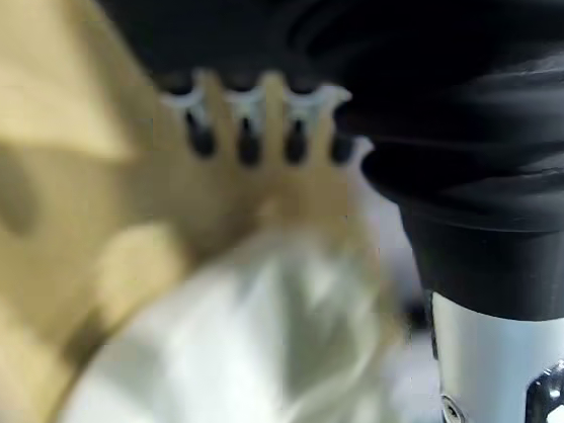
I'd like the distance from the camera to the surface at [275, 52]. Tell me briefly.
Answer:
About 75 mm from the camera.
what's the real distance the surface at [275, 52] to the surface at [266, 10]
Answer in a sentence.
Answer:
My estimate is 10 mm.
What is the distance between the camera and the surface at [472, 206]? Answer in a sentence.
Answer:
I'd say 72 mm.
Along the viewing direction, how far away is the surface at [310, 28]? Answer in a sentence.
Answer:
I'd say 67 mm.
